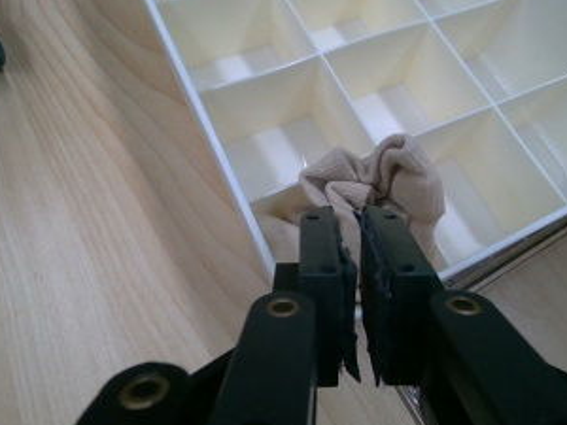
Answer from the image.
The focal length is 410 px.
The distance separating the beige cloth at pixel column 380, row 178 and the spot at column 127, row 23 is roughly 0.198 meters.
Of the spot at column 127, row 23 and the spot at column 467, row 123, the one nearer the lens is the spot at column 467, row 123.
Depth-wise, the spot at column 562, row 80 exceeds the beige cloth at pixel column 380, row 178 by 0.037 meters.
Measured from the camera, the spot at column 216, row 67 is 0.248 meters away.
